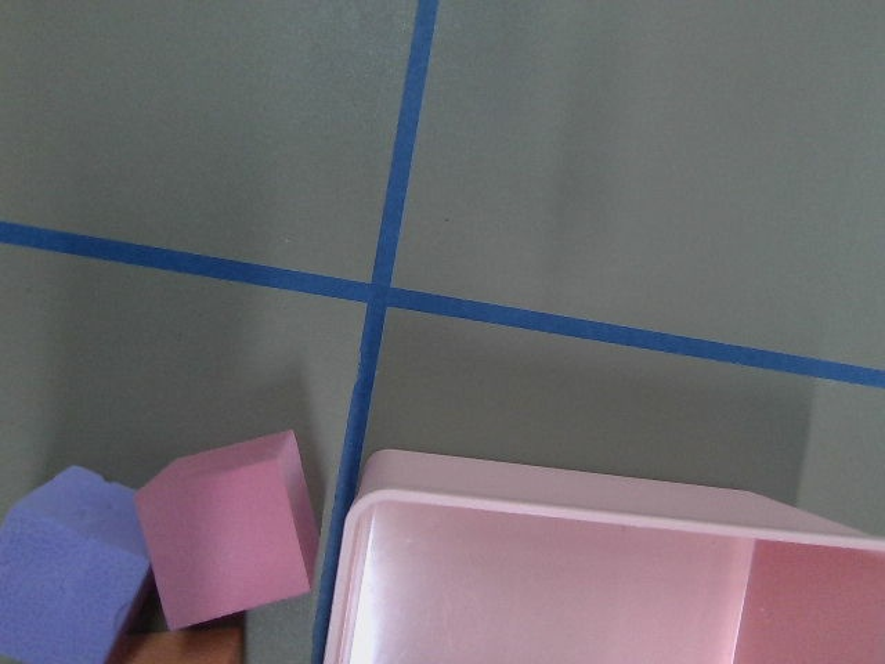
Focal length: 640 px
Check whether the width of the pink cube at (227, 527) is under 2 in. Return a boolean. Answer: False
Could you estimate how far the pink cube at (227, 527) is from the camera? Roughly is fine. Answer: I'd estimate 10 in.
